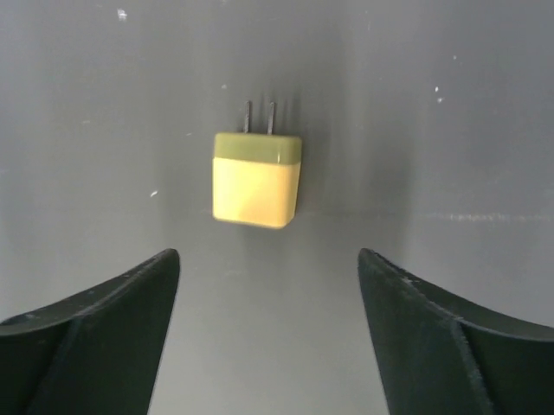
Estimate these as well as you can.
would 3 inches of forward travel leave the gripper short of the yellow adapter No
